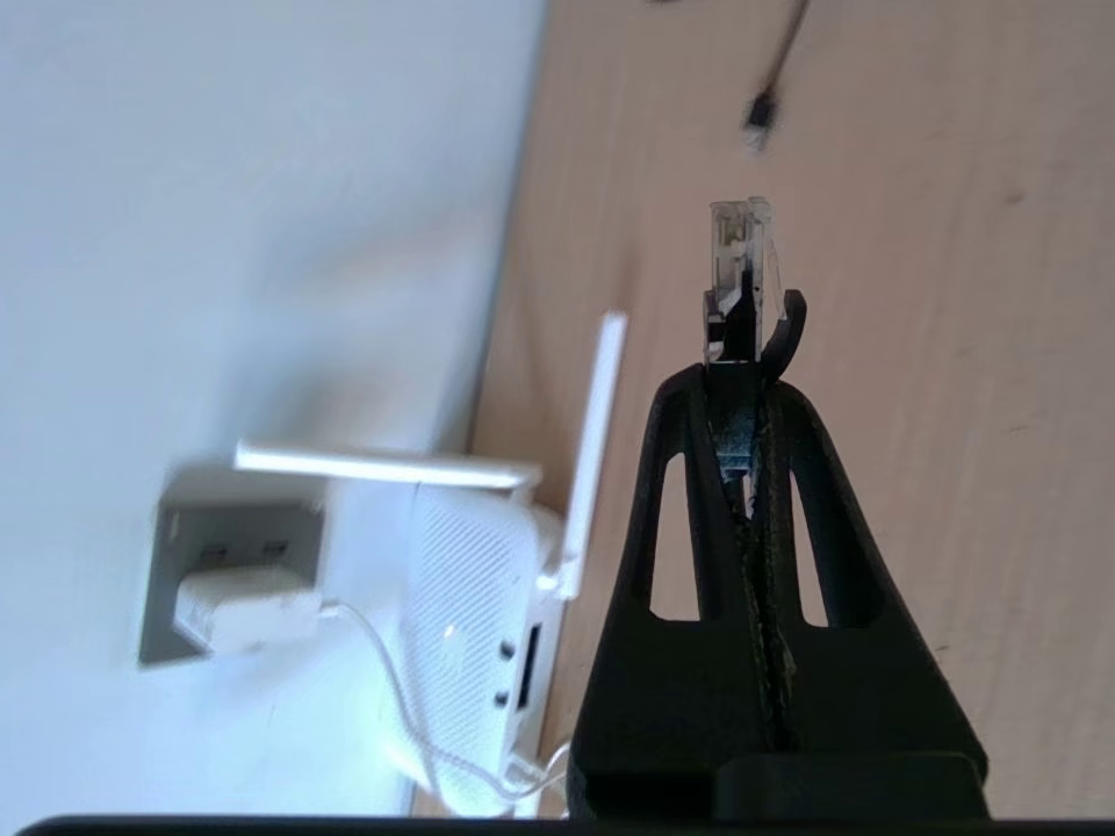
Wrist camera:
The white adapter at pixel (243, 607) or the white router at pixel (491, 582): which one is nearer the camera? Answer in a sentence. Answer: Weighing the white adapter at pixel (243, 607) against the white router at pixel (491, 582) for camera distance, the nearer is the white adapter.
